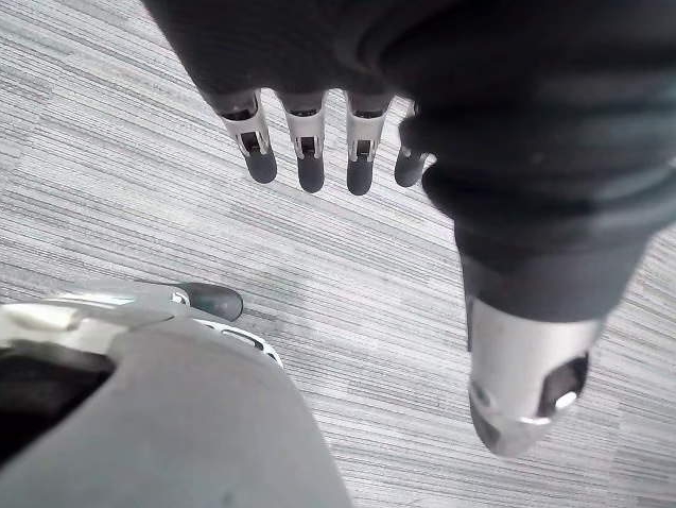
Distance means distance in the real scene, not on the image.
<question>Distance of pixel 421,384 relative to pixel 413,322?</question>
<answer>Roughly 5.1 inches</answer>
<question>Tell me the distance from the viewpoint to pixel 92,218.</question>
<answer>Roughly 20.5 inches</answer>
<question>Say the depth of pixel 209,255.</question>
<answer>Roughly 22.1 inches</answer>
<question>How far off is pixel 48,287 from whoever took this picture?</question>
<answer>Roughly 19.7 inches</answer>
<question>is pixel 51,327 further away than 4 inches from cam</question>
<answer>Yes</answer>
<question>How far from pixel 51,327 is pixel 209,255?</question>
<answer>Roughly 16.2 inches</answer>
